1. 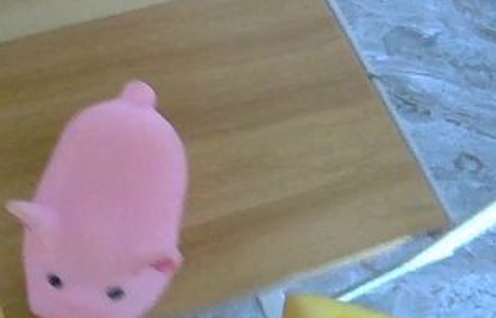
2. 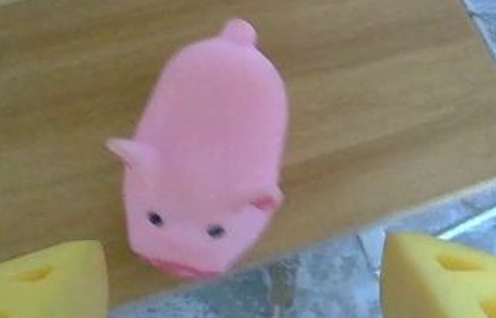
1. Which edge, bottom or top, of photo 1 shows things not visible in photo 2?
Top
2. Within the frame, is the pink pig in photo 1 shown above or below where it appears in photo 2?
Below
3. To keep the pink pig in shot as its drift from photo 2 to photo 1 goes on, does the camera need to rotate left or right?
Left
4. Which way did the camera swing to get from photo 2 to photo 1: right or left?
Right
